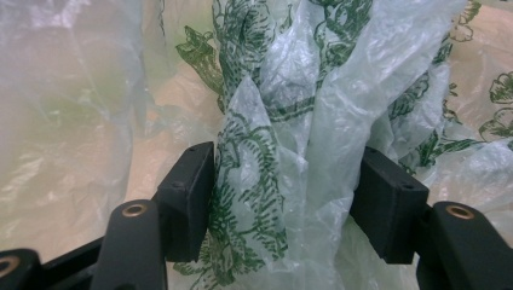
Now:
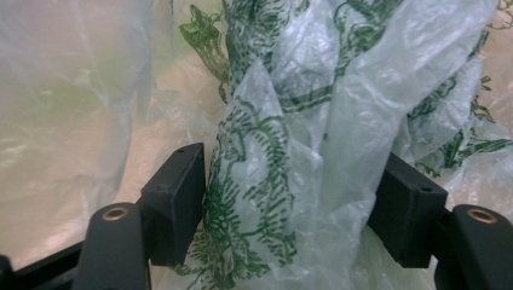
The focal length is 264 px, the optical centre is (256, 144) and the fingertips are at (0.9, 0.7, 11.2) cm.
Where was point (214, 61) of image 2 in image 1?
[211, 75]
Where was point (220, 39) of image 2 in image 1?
[215, 55]
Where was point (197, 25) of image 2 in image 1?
[192, 44]
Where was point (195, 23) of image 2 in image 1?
[190, 42]
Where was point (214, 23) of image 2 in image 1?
[208, 41]
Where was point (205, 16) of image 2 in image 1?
[199, 35]
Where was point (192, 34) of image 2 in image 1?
[188, 52]
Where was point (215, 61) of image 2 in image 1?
[212, 75]
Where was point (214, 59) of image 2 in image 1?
[211, 74]
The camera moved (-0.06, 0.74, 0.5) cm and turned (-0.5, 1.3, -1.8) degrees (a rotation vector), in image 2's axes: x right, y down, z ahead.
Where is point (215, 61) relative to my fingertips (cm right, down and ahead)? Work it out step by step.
Match in image 1: (212, 75)
Lens distortion: small, but the point shifts too little to triangulate reliably
Estimated depth ≈ 14.2 cm
Right of the camera = (x - centre x) × depth / focal length = (215 - 256) × 14.2 / 264 = -2.2 cm
Down from the camera = (y - centre y) × depth / focal length = (61 - 144) × 14.2 / 264 = -4.5 cm
From the fingertips = (right, down, depth) - fingertips = (-2.2, -4.5, 14.2) - (0.9, 0.7, 11.2) = (-3.1, -5.2, 3.0) cm
Would closing now pinch that exact spot? no
